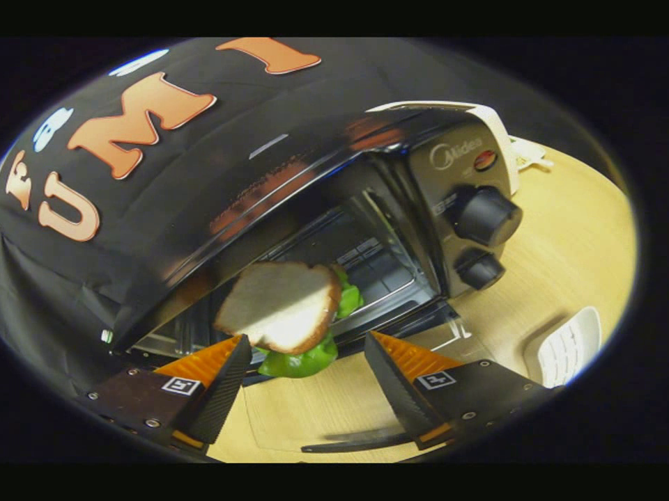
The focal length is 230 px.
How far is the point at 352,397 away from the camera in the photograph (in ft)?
0.63

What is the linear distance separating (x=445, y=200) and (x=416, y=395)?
0.09m

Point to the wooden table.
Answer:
[578,229]

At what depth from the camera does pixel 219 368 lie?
8.8cm

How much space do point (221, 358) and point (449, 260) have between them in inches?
5.84

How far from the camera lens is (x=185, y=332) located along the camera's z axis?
0.782ft

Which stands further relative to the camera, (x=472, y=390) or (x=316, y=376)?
(x=316, y=376)

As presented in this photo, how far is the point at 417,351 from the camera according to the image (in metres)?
0.11

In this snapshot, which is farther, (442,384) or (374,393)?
(374,393)

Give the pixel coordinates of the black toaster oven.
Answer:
(299,188)

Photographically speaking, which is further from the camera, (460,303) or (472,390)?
(460,303)

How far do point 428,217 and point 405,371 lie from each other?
8.2 centimetres

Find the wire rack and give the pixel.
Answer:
(368, 261)

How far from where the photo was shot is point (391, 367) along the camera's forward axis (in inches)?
3.76

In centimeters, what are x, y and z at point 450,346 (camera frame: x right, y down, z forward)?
(11.1, 9.8, 17.4)

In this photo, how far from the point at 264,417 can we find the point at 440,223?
1.098ft

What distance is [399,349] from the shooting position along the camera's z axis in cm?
11.3

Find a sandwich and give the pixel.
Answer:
(279, 306)

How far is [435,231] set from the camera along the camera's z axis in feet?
0.35

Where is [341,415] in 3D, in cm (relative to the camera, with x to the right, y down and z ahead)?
(1.5, 20.3, 18.5)

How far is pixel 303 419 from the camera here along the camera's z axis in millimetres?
198
